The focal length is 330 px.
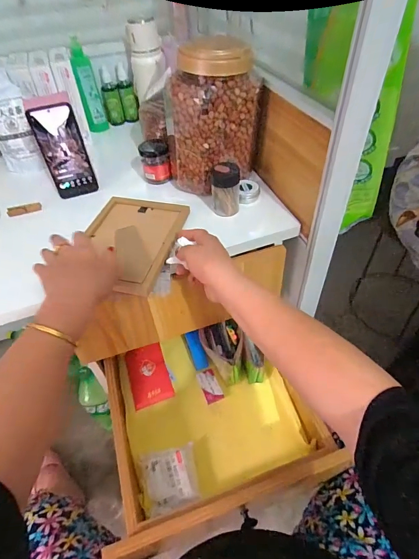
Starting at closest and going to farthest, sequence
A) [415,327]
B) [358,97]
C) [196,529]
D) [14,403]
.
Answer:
[14,403]
[358,97]
[196,529]
[415,327]

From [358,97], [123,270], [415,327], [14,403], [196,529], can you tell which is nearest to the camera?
[14,403]

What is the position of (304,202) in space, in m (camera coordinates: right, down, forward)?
(0.159, -0.128, 0.555)

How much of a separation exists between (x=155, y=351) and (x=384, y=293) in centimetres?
96.5

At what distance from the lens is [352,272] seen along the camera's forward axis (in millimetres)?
1402

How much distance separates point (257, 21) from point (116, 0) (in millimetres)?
363

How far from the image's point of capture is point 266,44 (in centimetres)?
91.7

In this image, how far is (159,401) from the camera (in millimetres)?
689

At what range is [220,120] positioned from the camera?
21.37 inches

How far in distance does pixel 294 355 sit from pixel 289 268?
13.62 inches

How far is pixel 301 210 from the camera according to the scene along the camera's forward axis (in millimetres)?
571

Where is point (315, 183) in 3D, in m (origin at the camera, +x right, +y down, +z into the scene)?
(0.161, -0.145, 0.504)

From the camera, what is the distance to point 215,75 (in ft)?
1.68

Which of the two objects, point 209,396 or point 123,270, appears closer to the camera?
point 123,270

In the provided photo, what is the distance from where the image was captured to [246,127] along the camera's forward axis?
0.57 m

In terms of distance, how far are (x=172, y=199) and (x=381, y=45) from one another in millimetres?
441

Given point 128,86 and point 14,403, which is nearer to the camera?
point 14,403

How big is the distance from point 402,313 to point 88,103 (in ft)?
4.04

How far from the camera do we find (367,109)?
40.3 centimetres

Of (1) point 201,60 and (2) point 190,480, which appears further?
(2) point 190,480

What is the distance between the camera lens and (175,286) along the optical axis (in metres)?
0.56

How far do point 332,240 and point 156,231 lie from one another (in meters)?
0.30

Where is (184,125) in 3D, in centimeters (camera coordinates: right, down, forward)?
(-4.1, -25.3, 54.8)
